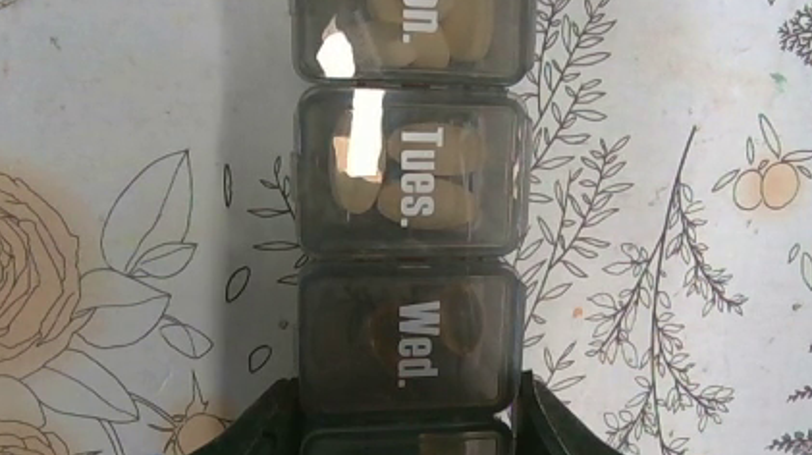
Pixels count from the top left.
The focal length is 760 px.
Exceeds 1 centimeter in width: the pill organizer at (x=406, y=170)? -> yes
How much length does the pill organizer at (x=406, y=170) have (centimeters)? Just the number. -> 3.8
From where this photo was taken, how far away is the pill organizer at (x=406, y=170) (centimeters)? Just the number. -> 12.4
